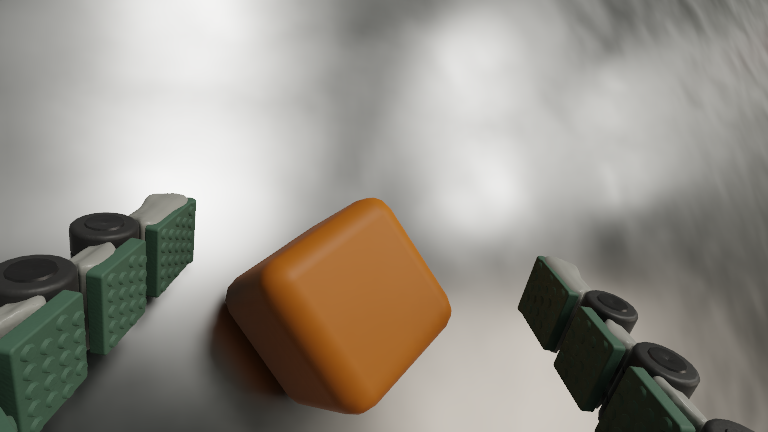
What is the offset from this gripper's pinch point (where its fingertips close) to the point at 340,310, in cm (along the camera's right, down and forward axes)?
(-0.5, 1.2, -3.2)

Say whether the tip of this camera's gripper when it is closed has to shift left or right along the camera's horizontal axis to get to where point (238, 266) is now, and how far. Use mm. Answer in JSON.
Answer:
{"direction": "left", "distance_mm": 45}

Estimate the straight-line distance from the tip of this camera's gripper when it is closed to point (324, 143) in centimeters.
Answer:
6.2

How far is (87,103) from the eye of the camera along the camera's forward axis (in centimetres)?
14.3

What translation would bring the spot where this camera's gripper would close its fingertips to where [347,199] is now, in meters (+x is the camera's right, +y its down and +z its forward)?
(-0.009, -0.020, 0.038)

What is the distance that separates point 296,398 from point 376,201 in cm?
6.8

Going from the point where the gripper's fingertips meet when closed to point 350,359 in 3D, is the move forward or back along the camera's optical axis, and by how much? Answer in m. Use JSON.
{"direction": "back", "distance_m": 0.034}

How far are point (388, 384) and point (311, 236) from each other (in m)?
0.046

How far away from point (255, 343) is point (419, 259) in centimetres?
5.9

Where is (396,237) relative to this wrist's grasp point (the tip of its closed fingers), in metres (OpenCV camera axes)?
(0.010, -0.007, -0.016)

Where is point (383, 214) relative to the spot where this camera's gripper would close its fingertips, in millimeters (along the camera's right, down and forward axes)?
(6, -14, -16)

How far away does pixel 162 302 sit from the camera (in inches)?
5.49

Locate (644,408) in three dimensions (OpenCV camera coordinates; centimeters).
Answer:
(5.7, 4.2, 9.6)

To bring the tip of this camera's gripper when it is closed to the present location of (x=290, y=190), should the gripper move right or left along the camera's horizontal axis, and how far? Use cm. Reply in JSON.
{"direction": "left", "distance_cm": 3.1}

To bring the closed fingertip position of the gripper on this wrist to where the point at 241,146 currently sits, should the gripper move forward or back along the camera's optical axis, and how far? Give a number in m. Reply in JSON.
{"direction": "forward", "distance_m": 0.019}

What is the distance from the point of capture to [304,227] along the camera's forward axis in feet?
0.567

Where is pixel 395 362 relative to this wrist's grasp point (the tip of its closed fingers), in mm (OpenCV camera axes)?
(10, 28, -27)

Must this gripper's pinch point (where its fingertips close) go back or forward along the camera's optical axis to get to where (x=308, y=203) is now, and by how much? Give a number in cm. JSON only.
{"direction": "forward", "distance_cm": 2.8}

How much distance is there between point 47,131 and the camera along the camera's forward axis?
13.5 cm

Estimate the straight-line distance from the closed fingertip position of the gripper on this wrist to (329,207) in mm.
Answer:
40
